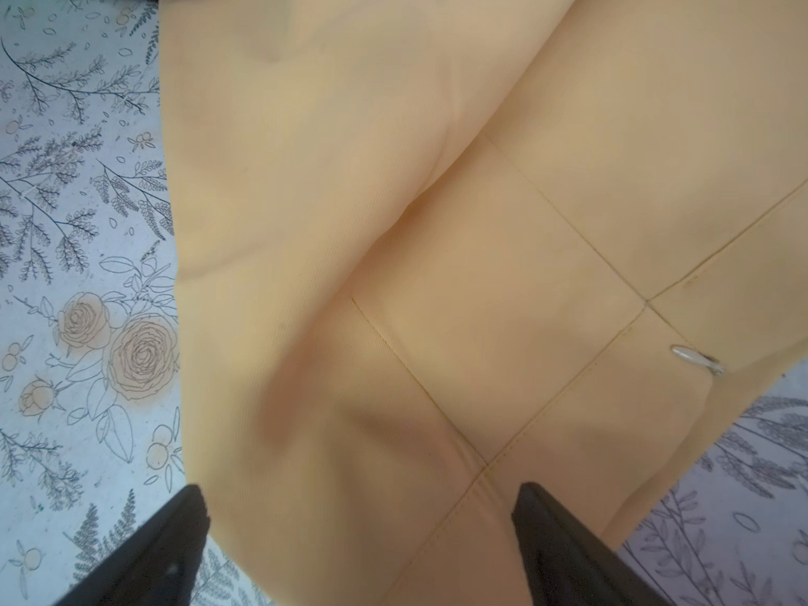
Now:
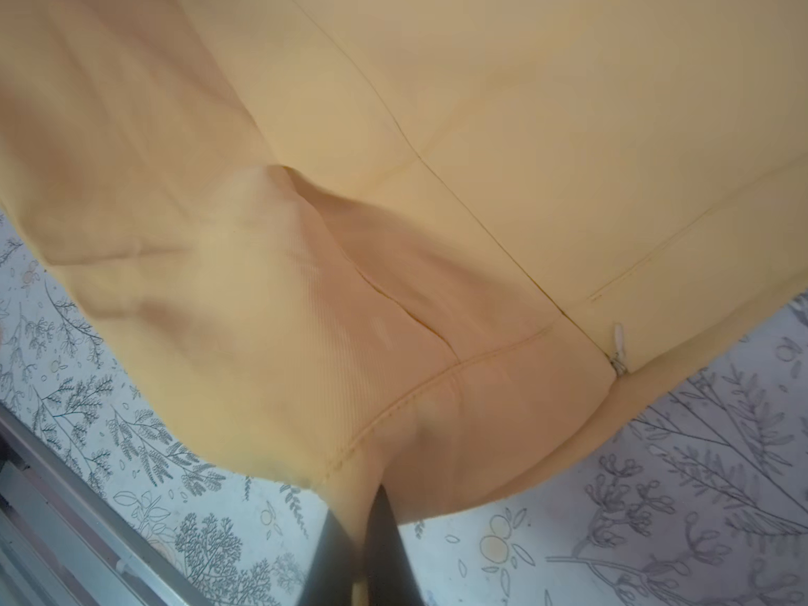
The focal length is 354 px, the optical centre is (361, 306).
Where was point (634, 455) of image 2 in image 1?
out of view
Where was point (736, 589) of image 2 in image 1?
out of view
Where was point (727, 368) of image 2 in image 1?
[738, 570]
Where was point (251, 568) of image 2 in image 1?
out of view
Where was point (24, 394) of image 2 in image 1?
out of view
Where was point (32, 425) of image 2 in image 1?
out of view
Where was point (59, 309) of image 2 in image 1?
out of view
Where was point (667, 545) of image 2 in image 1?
out of view
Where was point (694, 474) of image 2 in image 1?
out of view
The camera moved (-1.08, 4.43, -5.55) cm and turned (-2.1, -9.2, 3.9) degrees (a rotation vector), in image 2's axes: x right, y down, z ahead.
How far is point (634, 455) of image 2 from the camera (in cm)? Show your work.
In image 1: out of view, so can't triangulate
Depth by eye ≈ 16.0 cm
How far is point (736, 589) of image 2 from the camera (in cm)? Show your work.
In image 1: out of view, so can't triangulate
Depth by eye ≈ 14.2 cm
